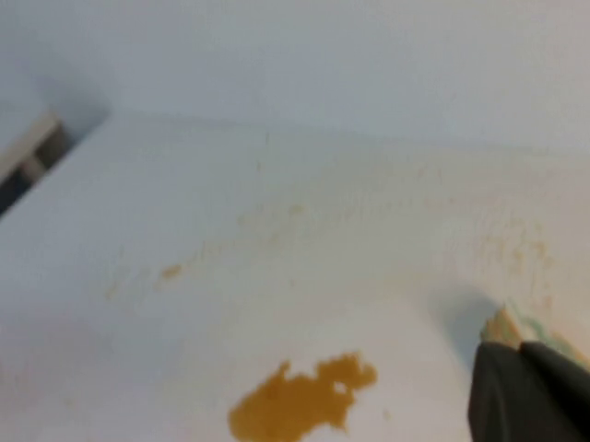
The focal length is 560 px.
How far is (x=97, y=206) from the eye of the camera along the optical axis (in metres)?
0.617

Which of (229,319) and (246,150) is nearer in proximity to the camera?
(229,319)

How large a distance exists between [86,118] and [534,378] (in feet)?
2.650

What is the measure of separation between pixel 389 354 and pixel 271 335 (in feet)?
0.318

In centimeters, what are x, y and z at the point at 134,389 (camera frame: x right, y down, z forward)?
(-12.3, 13.1, 45.1)

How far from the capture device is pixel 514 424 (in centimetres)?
8.0

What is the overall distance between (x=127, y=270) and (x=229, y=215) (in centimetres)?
11.1

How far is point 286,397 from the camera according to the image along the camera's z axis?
0.412 m

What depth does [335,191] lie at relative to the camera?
54.1 cm

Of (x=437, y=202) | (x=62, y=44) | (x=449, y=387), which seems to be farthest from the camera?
(x=62, y=44)

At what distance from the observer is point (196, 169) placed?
61.9cm

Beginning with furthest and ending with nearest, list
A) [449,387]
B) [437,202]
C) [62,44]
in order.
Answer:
[62,44], [437,202], [449,387]

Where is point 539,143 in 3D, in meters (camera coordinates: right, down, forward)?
(0.225, -0.075, 0.500)

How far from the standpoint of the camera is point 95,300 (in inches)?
20.67

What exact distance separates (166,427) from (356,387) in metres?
0.147

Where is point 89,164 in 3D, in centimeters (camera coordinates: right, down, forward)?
(-23.8, -7.6, 67.4)

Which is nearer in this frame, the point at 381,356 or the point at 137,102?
the point at 381,356

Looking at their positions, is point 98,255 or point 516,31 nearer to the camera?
point 516,31

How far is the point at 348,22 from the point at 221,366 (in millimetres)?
312

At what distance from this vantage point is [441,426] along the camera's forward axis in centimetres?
36.7

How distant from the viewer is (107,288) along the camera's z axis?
0.531 m

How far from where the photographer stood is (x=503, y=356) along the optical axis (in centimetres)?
10.4

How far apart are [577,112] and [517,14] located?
10.2cm
